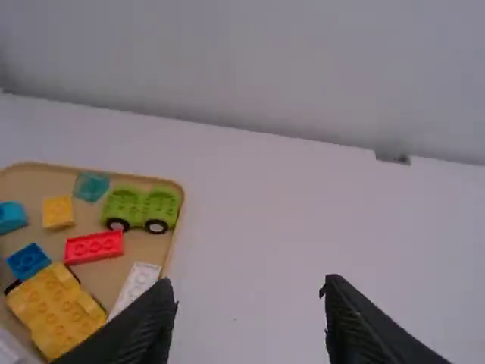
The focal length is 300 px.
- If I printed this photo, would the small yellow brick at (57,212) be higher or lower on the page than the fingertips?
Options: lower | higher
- higher
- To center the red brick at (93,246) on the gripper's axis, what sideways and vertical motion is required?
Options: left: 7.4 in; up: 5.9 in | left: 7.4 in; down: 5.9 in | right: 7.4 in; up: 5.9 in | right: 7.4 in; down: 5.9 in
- left: 7.4 in; down: 5.9 in
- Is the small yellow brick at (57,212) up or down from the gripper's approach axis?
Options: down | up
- down
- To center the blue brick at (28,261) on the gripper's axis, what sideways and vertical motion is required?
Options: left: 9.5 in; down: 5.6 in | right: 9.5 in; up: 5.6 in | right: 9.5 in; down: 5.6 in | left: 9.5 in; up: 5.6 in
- left: 9.5 in; down: 5.6 in
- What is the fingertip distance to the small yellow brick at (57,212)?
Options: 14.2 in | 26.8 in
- 14.2 in
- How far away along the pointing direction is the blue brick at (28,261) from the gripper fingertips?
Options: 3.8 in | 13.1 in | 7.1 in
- 7.1 in
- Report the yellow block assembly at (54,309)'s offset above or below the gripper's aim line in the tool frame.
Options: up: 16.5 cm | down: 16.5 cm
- down: 16.5 cm
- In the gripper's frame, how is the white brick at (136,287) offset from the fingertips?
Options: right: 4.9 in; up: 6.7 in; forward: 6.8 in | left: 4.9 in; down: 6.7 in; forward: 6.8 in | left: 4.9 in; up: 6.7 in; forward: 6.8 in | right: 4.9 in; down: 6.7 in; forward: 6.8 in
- left: 4.9 in; down: 6.7 in; forward: 6.8 in
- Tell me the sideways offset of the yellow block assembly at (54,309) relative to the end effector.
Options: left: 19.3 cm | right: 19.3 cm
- left: 19.3 cm
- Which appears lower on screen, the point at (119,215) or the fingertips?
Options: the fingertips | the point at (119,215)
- the fingertips
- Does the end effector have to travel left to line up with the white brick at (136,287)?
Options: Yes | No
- Yes
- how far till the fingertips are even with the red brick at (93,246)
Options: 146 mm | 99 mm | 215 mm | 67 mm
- 215 mm
